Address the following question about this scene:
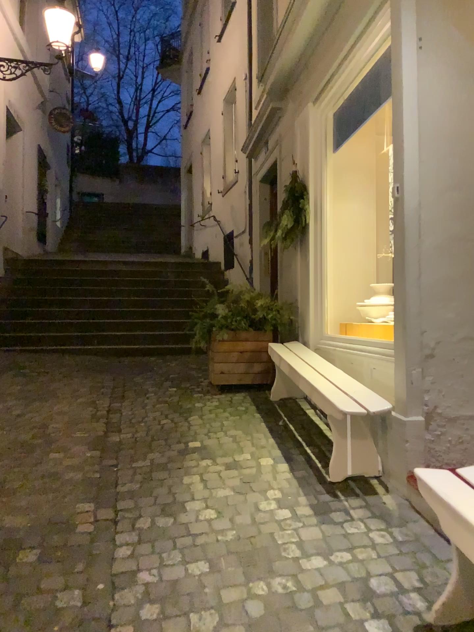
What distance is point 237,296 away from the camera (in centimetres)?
469

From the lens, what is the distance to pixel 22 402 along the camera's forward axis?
14.0 ft

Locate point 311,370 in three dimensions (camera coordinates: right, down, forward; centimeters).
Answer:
(50, 41, 345)

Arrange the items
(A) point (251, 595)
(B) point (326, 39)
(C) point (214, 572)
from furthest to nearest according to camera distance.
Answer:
1. (B) point (326, 39)
2. (C) point (214, 572)
3. (A) point (251, 595)

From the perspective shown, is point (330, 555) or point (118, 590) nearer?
point (118, 590)

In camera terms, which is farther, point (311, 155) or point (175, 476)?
point (311, 155)

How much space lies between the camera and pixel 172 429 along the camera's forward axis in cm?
364

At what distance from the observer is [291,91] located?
4.54 m

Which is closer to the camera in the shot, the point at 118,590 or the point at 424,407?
the point at 118,590

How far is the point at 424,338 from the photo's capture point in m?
2.63

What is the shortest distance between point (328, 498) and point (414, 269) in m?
1.22

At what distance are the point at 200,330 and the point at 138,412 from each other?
3.27 feet

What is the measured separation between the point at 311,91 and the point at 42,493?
3.48 m

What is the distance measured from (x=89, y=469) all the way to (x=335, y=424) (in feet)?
4.69

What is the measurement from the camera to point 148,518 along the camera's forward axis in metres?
2.43

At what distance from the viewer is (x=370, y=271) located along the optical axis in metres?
4.34

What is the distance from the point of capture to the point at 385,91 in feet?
10.9

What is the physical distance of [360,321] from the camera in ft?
13.9

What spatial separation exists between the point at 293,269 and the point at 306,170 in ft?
2.79

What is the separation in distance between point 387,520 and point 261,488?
2.18 ft

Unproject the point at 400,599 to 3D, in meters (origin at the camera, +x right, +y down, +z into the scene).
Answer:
(0.56, 0.99, 1.77)

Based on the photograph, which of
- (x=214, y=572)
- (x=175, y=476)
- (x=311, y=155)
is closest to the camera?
(x=214, y=572)

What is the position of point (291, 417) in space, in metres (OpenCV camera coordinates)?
(0.40, 0.79, 3.78)
